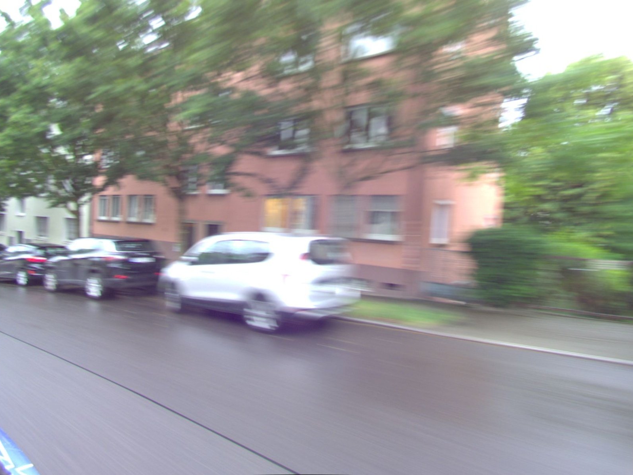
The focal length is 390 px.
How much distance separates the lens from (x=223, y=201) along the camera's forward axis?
16542 millimetres

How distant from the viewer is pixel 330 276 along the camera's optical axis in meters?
6.55

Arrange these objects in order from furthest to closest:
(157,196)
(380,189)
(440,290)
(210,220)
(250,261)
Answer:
(157,196) > (210,220) > (380,189) > (440,290) > (250,261)

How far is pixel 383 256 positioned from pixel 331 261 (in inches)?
236

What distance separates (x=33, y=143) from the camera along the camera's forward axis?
13.5 m

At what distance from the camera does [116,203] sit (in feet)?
70.6

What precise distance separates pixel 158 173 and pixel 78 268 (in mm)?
4007

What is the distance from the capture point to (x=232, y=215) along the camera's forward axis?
639 inches

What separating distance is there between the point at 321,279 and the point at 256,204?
9.57 metres

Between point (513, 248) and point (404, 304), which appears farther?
point (404, 304)

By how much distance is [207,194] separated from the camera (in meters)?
17.1

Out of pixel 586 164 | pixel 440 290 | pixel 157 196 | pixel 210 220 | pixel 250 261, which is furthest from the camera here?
pixel 157 196

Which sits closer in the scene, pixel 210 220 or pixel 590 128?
pixel 590 128

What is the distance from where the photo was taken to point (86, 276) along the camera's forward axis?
1013 cm

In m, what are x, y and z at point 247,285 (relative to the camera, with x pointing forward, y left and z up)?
(6.66, 1.17, -0.79)

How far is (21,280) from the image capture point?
42.9ft

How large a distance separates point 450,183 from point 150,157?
36.4ft

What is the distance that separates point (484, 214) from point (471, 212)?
2.35 metres

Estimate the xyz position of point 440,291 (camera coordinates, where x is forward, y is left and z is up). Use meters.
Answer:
(11.45, -3.55, -1.52)

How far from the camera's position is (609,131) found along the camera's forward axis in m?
9.96

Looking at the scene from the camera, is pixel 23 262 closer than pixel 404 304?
No

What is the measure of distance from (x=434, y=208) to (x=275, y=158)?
627 cm

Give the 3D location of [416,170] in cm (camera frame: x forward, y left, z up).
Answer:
(1172, -293, 193)
